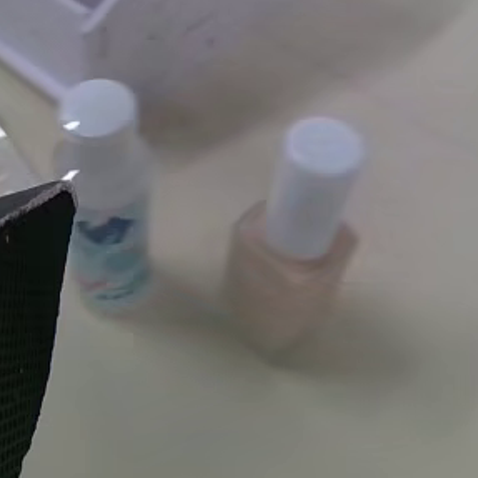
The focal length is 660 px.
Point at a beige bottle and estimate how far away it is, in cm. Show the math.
Position in the image: (293, 242)
Edge pixels: (245, 215), (350, 257)
Span in pixels = √((350 - 245)² + (257 - 215)²) = 113 px
True span ≈ 3.8 cm
Distance from the camera = focal length × true span / span in pixels = 660 × 3.8 / 113 = 22.2 cm
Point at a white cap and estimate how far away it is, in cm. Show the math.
Position in the image: (323, 155)
Edge pixels: (276, 176), (346, 200)
Span in pixels = √((346 - 276)² + (200 - 176)²) = 74 px
True span ≈ 2.1 cm
Distance from the camera = focal length × true span / span in pixels = 660 × 2.1 / 74 = 18.7 cm
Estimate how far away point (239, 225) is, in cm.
22.4
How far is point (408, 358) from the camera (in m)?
0.26
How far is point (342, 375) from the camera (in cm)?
25.5
